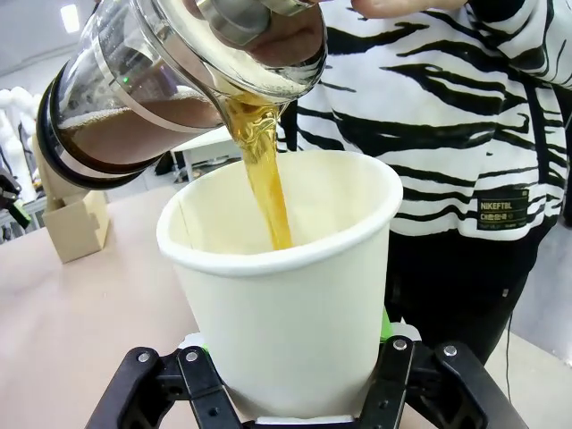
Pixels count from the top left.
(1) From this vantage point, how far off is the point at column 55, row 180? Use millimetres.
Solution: Approximately 481 millimetres.
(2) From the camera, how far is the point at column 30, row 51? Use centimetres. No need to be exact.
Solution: 345 centimetres, roughly.
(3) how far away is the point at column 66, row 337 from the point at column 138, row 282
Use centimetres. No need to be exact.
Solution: roughly 12 centimetres
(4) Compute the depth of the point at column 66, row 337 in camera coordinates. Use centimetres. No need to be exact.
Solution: It's roughly 29 centimetres from the lens.
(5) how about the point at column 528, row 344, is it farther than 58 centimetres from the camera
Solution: Yes.
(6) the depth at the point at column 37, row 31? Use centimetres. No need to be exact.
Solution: That's 282 centimetres.
